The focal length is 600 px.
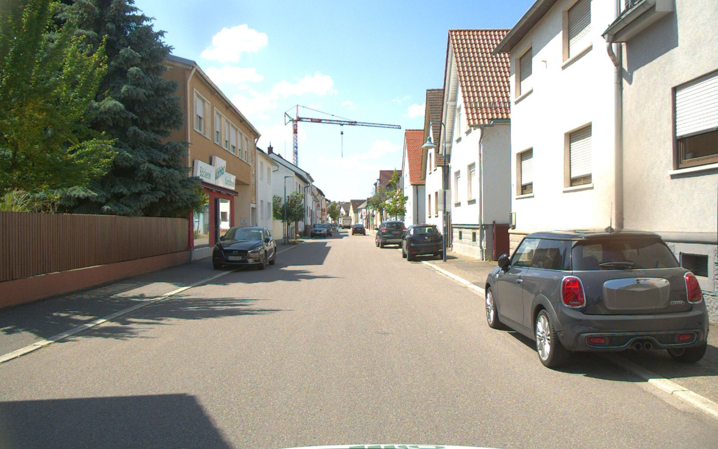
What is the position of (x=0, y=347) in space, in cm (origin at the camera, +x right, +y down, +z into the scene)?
(-466, 155, 772)

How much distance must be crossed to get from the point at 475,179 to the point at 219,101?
13.7 m

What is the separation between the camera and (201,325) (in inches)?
364

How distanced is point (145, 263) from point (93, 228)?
3937 mm

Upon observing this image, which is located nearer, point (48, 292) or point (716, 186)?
point (716, 186)

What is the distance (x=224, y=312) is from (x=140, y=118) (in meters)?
10.1

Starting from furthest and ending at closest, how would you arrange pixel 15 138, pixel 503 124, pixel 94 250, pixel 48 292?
pixel 503 124 → pixel 94 250 → pixel 48 292 → pixel 15 138

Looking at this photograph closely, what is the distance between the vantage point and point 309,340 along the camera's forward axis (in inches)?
312

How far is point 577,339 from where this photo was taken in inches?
243

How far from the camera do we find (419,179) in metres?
53.7

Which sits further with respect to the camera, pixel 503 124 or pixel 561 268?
pixel 503 124

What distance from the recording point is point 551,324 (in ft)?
21.7

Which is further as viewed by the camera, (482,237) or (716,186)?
(482,237)

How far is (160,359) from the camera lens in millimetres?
6898

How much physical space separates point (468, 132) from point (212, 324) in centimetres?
1917

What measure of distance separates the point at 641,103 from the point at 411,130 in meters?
47.3

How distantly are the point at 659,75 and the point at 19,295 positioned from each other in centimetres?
1212

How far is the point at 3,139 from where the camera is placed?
38.6 feet

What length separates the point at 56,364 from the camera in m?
6.80

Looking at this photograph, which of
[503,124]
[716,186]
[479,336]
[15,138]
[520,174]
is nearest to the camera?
[479,336]

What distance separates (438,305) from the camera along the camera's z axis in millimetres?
11333

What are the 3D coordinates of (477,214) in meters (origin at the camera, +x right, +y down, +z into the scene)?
(4.61, -0.25, 24.71)

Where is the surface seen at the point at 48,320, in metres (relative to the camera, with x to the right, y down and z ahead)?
(-5.17, 1.55, 9.85)
